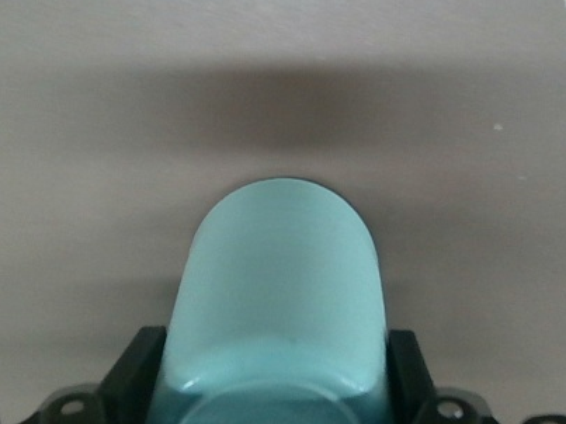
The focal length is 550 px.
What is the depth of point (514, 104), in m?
0.183
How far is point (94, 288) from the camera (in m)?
0.197
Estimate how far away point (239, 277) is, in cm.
14.0
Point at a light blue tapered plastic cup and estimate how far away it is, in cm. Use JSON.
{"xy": [271, 402], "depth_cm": 11.5}
